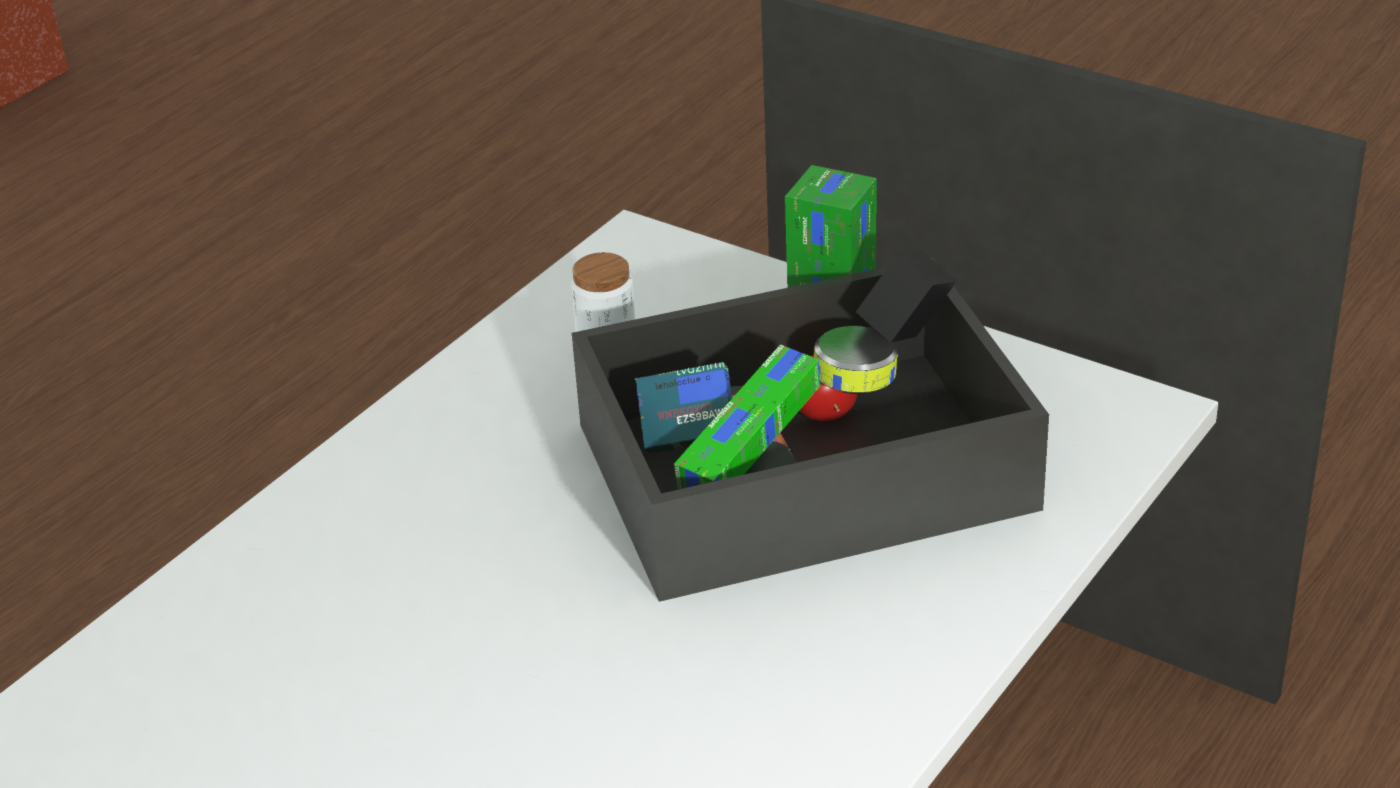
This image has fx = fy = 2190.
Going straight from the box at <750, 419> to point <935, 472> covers 0.2 m.
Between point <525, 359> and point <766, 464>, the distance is 0.4 m.
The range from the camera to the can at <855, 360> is 2.2 m.
